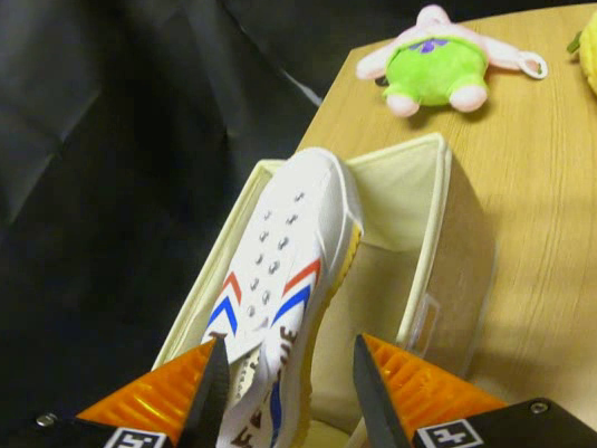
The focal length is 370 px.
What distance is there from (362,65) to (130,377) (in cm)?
91.3

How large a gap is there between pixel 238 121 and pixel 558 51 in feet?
2.636

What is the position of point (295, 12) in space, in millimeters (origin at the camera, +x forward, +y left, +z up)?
(781, 5, 608)

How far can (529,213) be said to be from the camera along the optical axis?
307 mm

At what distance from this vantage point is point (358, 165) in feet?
0.879

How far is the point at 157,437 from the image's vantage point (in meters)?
0.072

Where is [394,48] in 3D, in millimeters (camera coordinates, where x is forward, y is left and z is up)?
(414, -128, 258)

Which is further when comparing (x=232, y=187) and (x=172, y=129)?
(x=232, y=187)

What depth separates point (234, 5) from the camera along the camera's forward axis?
2.674 feet

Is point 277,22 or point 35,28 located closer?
point 35,28

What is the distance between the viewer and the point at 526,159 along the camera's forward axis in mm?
334

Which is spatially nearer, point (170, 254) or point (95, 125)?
point (95, 125)

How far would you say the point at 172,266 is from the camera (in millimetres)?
855

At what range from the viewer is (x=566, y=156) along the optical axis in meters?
0.300

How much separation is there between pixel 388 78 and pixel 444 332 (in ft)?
1.187

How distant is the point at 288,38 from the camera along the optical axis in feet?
2.880

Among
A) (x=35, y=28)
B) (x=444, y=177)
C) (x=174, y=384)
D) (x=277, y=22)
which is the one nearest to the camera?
(x=174, y=384)

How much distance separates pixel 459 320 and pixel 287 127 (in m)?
0.920

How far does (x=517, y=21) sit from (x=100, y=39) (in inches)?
34.74

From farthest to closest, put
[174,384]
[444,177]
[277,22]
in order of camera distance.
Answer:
[277,22], [444,177], [174,384]

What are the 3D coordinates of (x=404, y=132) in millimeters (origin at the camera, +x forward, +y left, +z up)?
(477, -148, 143)

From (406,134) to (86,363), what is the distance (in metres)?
0.864

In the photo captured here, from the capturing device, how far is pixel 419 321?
6.93 inches
